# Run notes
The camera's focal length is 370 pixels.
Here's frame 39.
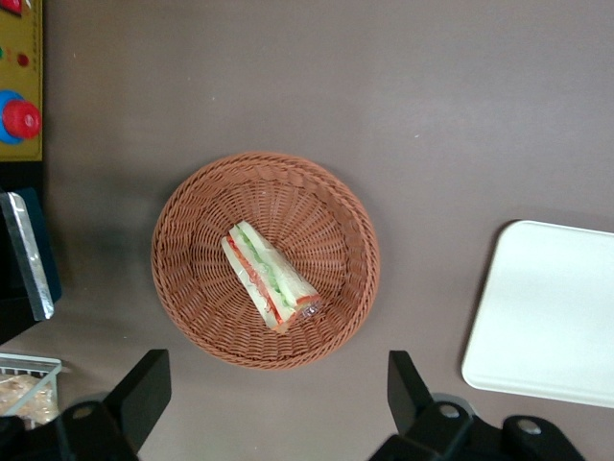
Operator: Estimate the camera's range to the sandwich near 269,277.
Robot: 43.6 centimeters
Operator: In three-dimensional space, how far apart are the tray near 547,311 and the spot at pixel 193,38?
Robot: 61.1 centimeters
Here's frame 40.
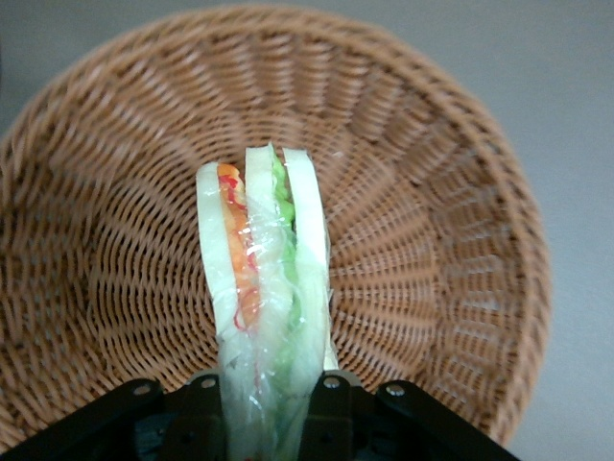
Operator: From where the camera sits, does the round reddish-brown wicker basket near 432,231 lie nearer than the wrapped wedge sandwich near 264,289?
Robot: no
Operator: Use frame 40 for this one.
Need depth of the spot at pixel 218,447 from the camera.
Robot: 9.2 centimeters
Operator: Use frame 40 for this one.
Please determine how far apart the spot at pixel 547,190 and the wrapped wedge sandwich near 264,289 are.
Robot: 21.1 centimeters
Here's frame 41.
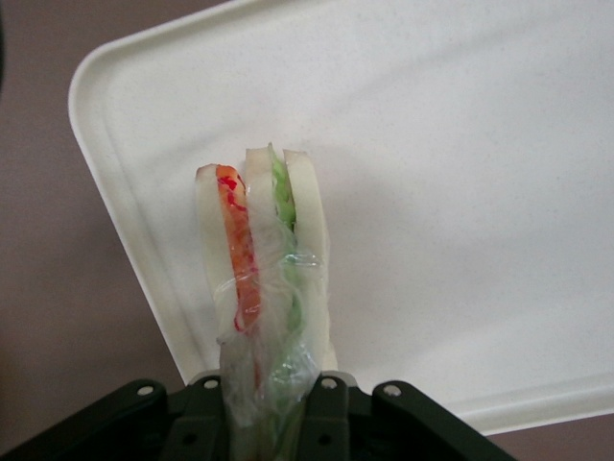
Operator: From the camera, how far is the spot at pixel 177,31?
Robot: 18.0 centimeters
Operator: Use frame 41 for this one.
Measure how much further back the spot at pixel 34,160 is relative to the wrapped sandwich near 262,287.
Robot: 7.0 centimeters
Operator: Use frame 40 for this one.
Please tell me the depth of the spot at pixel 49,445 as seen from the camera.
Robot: 9.1 centimeters
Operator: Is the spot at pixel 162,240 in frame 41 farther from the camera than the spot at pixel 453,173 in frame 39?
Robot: no
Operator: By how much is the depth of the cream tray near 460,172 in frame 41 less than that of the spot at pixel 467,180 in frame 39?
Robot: 30.1 centimeters
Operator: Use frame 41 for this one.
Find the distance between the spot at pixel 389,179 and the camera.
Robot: 19.7 centimeters
